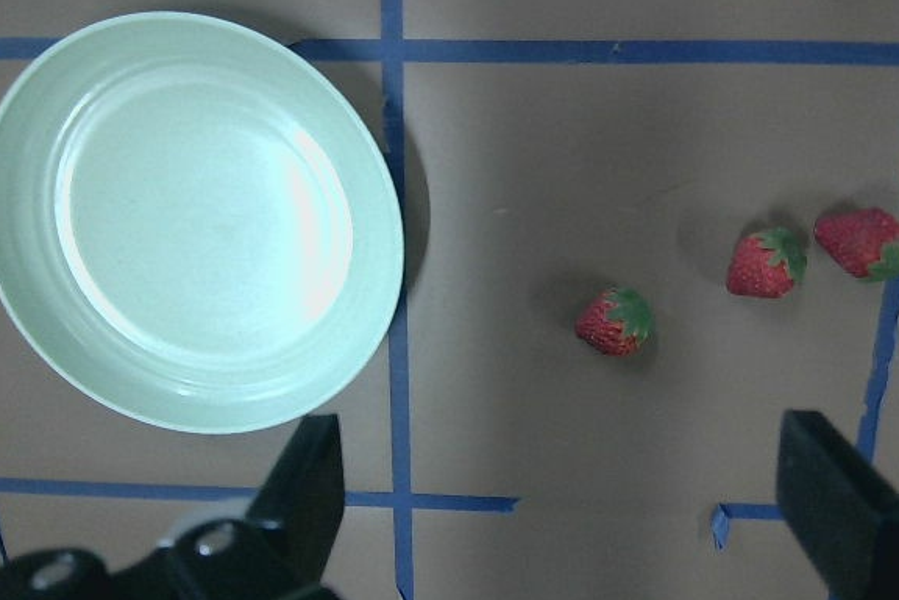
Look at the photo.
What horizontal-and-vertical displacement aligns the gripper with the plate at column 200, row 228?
Translate 16.1 centimeters left and 1.1 centimeters up.
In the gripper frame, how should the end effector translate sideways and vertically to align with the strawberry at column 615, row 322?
It's 3.4 centimeters right and 2.7 centimeters down.
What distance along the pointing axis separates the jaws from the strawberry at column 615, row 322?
16.8 centimeters forward.
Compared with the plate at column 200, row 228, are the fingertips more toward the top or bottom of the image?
The fingertips are nearer the bottom of the image than the plate at column 200, row 228.
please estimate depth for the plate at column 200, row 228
34.7 centimeters from the camera.
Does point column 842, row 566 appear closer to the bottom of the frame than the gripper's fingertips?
Yes.
